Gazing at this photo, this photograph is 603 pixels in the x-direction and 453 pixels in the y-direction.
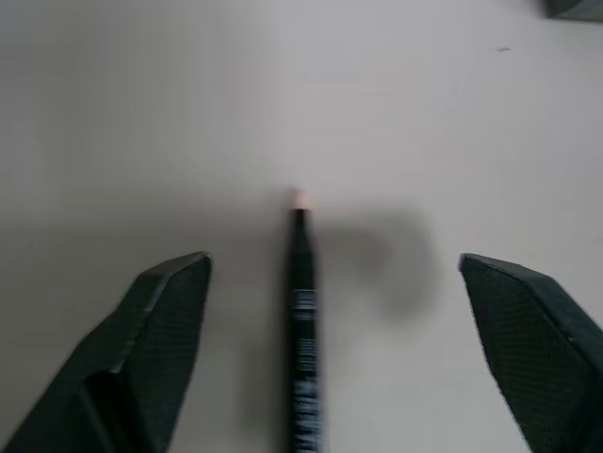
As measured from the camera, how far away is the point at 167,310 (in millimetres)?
71

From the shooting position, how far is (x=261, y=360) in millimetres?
103

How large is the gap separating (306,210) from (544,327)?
0.220 feet

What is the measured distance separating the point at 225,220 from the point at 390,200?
0.053 m

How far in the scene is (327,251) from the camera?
11.2 cm

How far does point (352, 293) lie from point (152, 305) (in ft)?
0.201

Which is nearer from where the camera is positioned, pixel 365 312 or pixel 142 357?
pixel 142 357

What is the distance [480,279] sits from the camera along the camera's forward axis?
9.0 centimetres

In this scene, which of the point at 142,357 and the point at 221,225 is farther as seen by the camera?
the point at 221,225

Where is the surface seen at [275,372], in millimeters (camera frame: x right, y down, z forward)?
(-7, 39, 103)

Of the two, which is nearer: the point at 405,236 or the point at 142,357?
the point at 142,357

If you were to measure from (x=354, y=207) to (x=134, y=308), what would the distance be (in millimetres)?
73

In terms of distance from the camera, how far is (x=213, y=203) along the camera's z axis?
0.361 feet

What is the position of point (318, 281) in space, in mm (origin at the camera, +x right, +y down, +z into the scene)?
(5, 15, 110)

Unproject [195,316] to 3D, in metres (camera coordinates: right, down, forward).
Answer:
(-0.025, 0.020, 0.087)

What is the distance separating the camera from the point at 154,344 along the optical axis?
65 millimetres

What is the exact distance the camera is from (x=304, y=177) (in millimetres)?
117

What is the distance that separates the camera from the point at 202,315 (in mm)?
93

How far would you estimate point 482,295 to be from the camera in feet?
0.294

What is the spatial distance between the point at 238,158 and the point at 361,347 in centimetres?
6.7

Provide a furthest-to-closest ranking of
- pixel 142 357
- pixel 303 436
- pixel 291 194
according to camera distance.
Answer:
pixel 291 194 > pixel 303 436 > pixel 142 357

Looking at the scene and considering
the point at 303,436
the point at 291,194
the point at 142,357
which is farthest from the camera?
the point at 291,194
